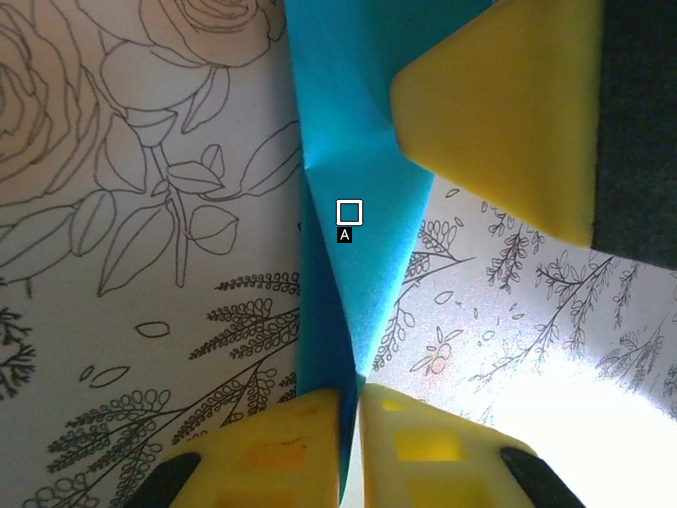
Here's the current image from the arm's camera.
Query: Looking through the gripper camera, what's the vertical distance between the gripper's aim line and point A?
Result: 42 millimeters up.
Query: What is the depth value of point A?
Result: Roughly 87 millimeters.
